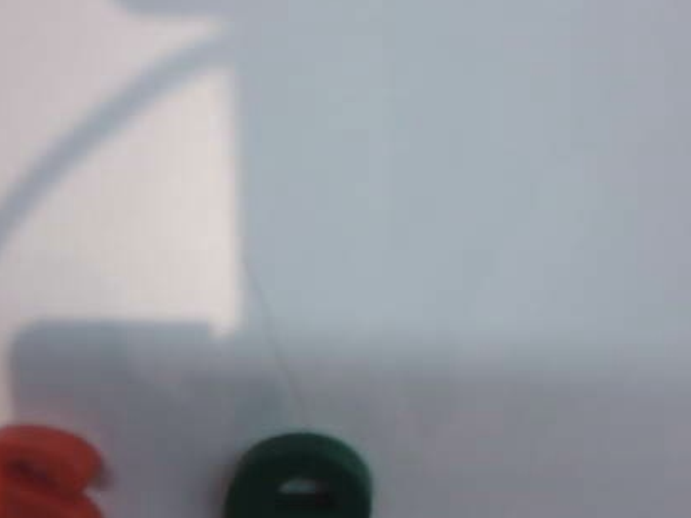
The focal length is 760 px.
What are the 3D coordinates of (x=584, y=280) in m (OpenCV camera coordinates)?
(0.034, 0.003, 0.109)

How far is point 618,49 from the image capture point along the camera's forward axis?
0.101 meters

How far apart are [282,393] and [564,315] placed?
43 millimetres

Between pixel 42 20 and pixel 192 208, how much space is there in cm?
3.1

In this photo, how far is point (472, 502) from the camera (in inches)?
4.61

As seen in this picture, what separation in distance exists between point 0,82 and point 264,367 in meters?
0.053

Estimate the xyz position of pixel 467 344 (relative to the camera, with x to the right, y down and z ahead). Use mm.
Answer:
(18, 13, 111)

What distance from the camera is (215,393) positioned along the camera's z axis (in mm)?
115

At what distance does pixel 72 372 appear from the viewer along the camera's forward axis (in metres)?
0.115

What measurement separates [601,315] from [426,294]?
1.01 inches

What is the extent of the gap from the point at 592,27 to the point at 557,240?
2.9 cm

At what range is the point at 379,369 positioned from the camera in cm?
11.3

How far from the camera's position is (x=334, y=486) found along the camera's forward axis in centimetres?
11.1

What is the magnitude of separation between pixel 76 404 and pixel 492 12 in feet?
0.270

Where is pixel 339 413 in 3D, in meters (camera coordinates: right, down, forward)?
(-0.001, 0.023, 0.115)

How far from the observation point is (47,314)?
11.3cm

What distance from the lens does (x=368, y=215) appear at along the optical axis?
10.8cm

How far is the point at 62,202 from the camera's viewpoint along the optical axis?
110 millimetres
